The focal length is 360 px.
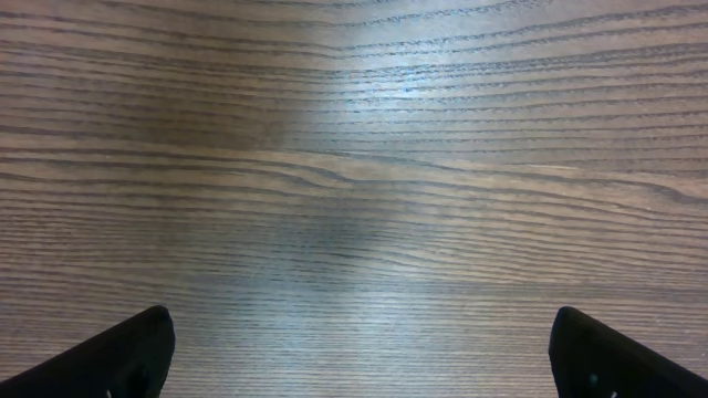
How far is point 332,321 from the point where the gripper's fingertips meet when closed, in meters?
0.129

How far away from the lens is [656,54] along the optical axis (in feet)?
0.615

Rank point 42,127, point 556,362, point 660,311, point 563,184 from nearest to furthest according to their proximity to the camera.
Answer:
point 556,362 < point 42,127 < point 563,184 < point 660,311

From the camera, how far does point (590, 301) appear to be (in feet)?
0.762

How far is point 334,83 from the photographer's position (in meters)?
0.177

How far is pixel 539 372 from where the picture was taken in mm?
247

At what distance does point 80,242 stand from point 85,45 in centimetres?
9.9

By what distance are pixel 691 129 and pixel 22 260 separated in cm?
37.5

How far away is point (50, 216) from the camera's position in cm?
18.2

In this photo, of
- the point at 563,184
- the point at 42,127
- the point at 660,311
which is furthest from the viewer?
the point at 660,311

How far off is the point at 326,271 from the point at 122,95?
13.6cm

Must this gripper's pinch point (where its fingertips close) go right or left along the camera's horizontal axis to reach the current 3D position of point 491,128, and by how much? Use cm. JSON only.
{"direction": "right", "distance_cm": 7.3}

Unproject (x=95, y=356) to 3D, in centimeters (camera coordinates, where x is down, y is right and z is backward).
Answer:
(3.1, -5.1, -6.9)

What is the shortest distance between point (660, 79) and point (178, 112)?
0.828ft

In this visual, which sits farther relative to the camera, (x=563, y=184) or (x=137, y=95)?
(x=563, y=184)

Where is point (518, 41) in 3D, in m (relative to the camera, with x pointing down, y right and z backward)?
(-0.080, 0.081, -0.179)

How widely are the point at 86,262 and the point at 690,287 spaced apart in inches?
14.65

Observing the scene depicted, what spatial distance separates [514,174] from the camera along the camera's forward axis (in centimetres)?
20.0

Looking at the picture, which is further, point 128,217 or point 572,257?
point 572,257

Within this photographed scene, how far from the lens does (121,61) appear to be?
16.4 centimetres

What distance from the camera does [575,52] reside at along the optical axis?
0.183 m

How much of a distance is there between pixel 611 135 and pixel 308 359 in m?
0.222

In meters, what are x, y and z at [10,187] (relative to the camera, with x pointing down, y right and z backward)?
(-0.006, -0.171, -0.176)

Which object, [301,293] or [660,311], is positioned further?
[660,311]

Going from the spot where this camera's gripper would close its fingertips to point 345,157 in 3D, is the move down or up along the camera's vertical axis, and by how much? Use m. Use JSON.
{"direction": "up", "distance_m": 0.056}

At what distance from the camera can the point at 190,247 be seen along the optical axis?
7.67 inches

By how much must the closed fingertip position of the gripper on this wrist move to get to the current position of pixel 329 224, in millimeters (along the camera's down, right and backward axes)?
(-20, -14, -103)
